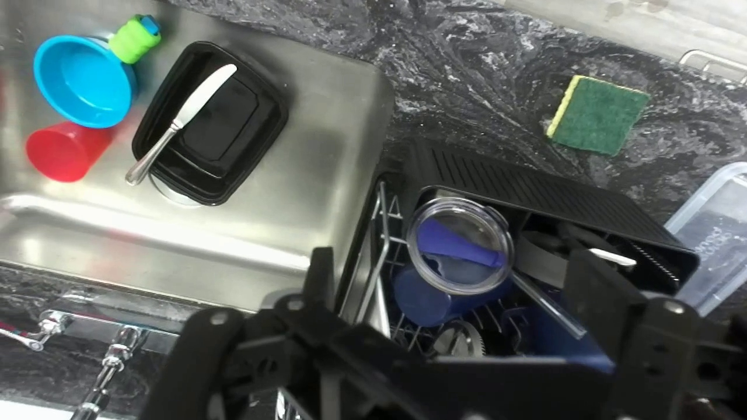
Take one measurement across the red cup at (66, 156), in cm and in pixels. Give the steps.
Physical size ≈ 8.2 cm
Edge pixels: (62, 181), (72, 122)
Apparent size = sqrt((72 - 62)^2 + (181 - 122)^2) = 60 px
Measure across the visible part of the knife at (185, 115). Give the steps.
Physical size ≈ 23.1 cm
Edge pixels: (127, 183), (229, 64)
Apparent size = sqrt((229 - 127)^2 + (183 - 64)^2) = 157 px
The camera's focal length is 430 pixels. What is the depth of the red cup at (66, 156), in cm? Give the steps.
Distance from the camera = focal length * physical size / apparent size = 430 * 8.2 / 60 = 58.8 cm
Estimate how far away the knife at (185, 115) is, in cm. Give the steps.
Distance from the camera = focal length * physical size / apparent size = 430 * 23.1 / 157 = 63.3 cm
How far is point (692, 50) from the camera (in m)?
0.44
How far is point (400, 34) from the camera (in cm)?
43.1
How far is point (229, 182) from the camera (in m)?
0.65
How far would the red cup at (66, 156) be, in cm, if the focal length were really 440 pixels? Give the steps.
Distance from the camera = focal length * physical size / apparent size = 440 * 8.2 / 60 = 60.1 cm
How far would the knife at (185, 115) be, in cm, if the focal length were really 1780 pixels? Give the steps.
Distance from the camera = focal length * physical size / apparent size = 1780 * 23.1 / 157 = 261.9 cm
